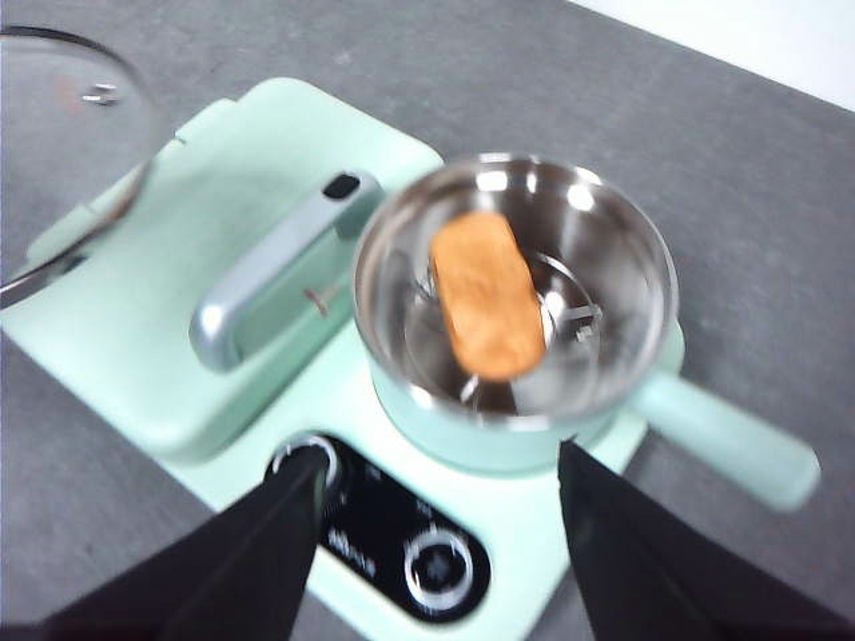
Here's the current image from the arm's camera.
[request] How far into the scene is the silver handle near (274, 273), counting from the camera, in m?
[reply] 0.312 m.
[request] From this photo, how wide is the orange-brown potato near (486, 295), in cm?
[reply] 4.6 cm.
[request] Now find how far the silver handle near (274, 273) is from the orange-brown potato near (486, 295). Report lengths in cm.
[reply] 11.1 cm.
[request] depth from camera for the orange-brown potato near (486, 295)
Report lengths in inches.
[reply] 11.3 in.
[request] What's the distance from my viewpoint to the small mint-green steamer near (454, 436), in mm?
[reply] 279 mm.
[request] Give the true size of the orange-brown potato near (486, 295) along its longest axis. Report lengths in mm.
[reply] 89 mm.
